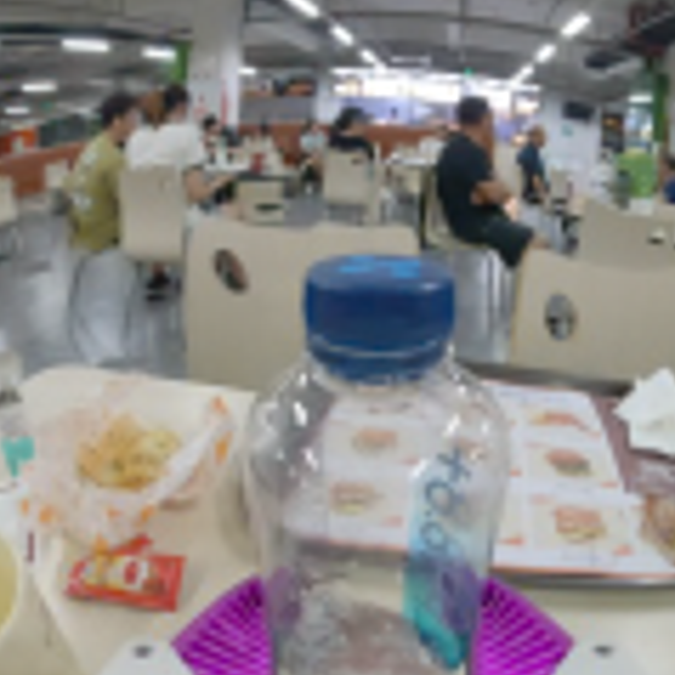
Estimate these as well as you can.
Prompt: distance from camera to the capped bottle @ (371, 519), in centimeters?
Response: 8.0 centimeters or so.

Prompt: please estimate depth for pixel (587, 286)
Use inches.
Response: Depth: 24.0 inches.

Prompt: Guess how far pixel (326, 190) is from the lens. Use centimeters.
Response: Close to 343.4 centimeters.

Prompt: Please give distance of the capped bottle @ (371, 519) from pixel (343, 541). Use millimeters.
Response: Straight line: 7 millimeters.

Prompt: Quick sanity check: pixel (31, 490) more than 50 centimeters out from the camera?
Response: No.

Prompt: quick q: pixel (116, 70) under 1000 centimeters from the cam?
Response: Yes.

